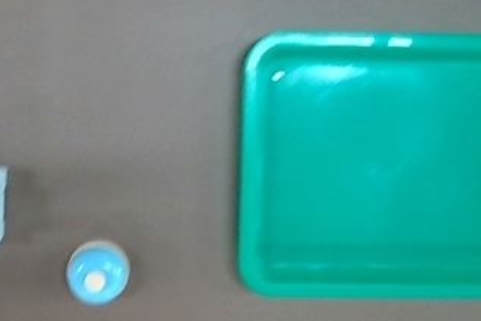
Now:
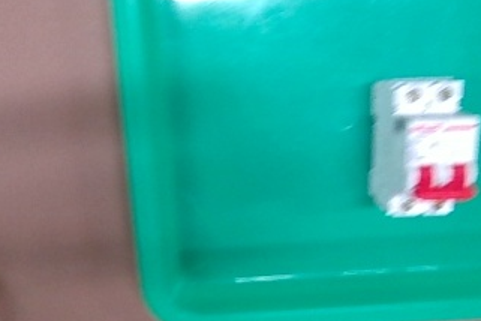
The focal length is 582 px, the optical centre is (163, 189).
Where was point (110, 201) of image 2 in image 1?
[218, 207]
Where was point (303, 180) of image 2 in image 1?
[341, 204]
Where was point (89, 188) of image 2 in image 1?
[206, 197]
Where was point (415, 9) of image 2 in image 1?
[415, 106]
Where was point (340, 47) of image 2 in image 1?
[370, 124]
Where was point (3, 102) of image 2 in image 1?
[160, 137]
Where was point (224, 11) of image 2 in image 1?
[303, 96]
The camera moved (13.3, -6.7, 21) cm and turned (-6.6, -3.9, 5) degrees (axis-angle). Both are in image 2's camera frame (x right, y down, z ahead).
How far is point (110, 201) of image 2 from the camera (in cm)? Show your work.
Same point in image 1: (218, 207)
Lens distortion: small
Without the rotation = (218, 207) rotated by (6.6, 3.9, -5) degrees = (257, 133)
Disparity in x = 257 - 110 = 147 px
Pixels from centre = 257 - 163 = 94 px
Depth = (focal length * move right - pixels from centre * move ahead) / disparity = (582 * 13.3 - 94 * 21) / 147 = (7740.6 - 1974) / 147 = 5766.6 / 147 = 39.2 cm
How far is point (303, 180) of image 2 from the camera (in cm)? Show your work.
Same point in image 1: (341, 204)
Lens distortion: small
Without the rotation = (341, 204) rotated by (6.6, 3.9, -5) degrees = (384, 119)
Disparity in x = 384 - 303 = 81 px
Pixels from centre = 384 - 163 = 221 px
Depth = (focal length * move right - pixels from centre * move ahead) / disparity = (582 * 13.3 - 221 * 21) / 81 = (7740.6 - 4641) / 81 = 3099.6 / 81 = 38.3 cm
